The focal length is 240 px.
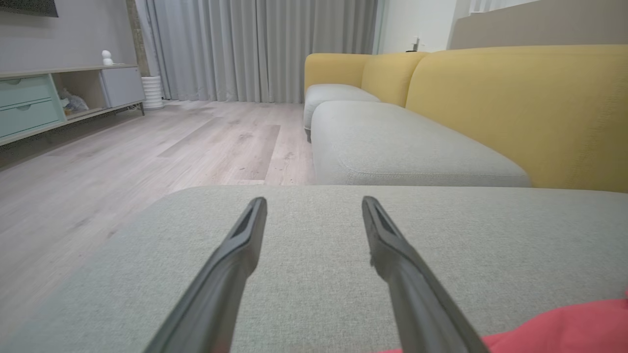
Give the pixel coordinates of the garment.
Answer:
[564, 328]

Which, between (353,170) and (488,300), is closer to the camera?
(488,300)

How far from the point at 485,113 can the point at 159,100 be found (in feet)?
10.520

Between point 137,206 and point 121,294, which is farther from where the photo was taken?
point 137,206

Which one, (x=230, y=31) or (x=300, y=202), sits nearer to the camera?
(x=300, y=202)

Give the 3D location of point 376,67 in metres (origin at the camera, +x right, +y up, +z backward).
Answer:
(0.570, 1.097, -2.178)

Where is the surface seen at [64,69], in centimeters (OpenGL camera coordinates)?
(-174.9, 82.8, -157.9)

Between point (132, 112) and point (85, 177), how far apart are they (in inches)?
71.75

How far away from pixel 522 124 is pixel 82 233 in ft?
5.110

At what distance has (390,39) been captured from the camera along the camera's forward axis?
8.761ft

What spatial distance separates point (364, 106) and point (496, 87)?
623mm

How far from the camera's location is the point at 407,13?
2.227m

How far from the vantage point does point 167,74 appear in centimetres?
329.4

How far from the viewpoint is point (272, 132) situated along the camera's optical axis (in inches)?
82.91

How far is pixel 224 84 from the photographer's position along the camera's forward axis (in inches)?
134.34

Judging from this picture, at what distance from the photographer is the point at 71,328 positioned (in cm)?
20.0

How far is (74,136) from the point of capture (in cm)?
180.7

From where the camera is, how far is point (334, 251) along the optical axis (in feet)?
0.918
